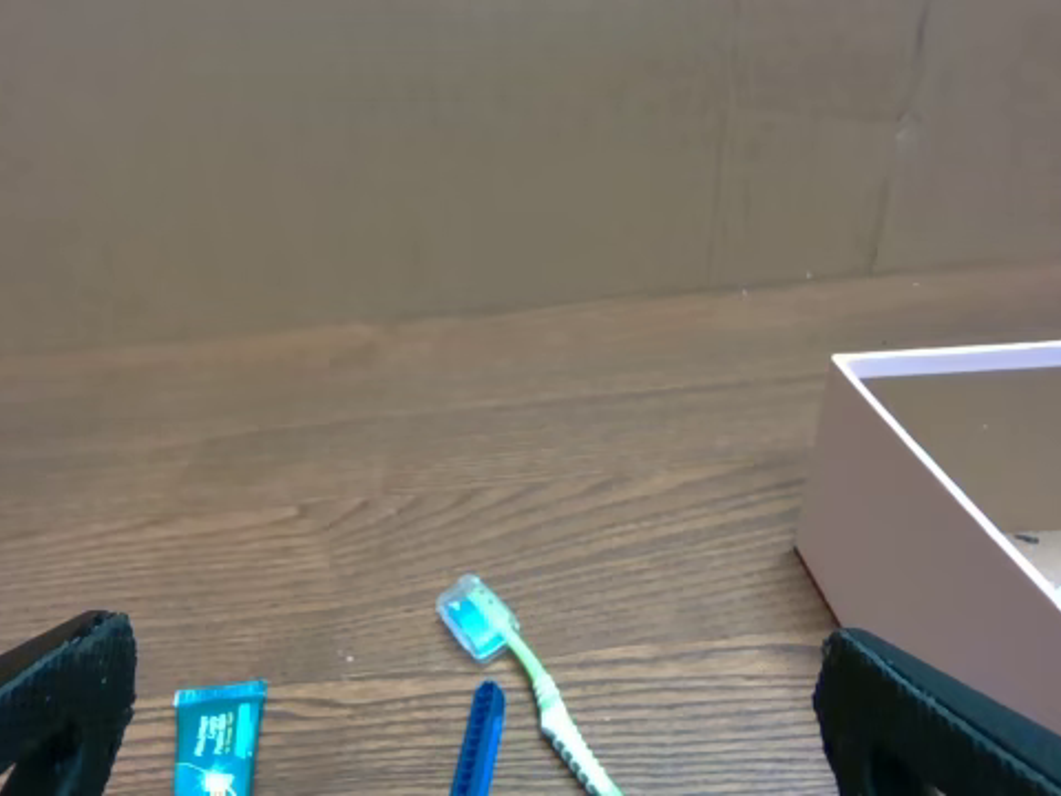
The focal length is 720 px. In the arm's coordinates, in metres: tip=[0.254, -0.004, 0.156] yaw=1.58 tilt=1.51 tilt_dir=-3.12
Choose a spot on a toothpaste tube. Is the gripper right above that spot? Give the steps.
Toothpaste tube: at (217, 710)
Where the gripper would land: below the image
Gap right in the image: about -0.110 m
Gap up in the image: about 0.115 m
Image right, in the arm's axes = (cos(yaw), sin(yaw)) = (cos(1.58), sin(1.58)) = (-0.009, 1.000)
Image up, in the arm's axes = (-sin(yaw), cos(yaw)) = (-1.000, -0.009)
Move = gap right * image right + gap up * image up = -0.110 * (-0.009, 1.000) + 0.115 * (-1.000, -0.009) = (-0.114, -0.111) m
New position = tip + move = (0.254, -0.004) + (-0.114, -0.111) = (0.140, -0.115) m
Distance to move = sqrt((-0.114)^2 + (-0.111)^2) = 0.159 m
Lined up (within 0.02 m)? 0.159 >= 0.02, so no
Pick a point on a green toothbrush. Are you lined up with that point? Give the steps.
Green toothbrush: at (478, 618)
Where the gripper would land: below the image
Gap right in the image: about -0.008 m
Gap up in the image: about 0.153 m
Image right, in the arm's axes = (cos(yaw), sin(yaw)) = (cos(1.58), sin(1.58)) = (-0.009, 1.000)
Image up, in the arm's axes = (-sin(yaw), cos(yaw)) = (-1.000, -0.009)
Move = gap right * image right + gap up * image up = -0.008 * (-0.009, 1.000) + 0.153 * (-1.000, -0.009) = (-0.153, -0.009) m
New position = tip + move = (0.254, -0.004) + (-0.153, -0.009) = (0.101, -0.013) m
Distance to move = sqrt((-0.153)^2 + (-0.009)^2) = 0.153 m
Lined up (within 0.02 m)? 0.153 >= 0.02, so no
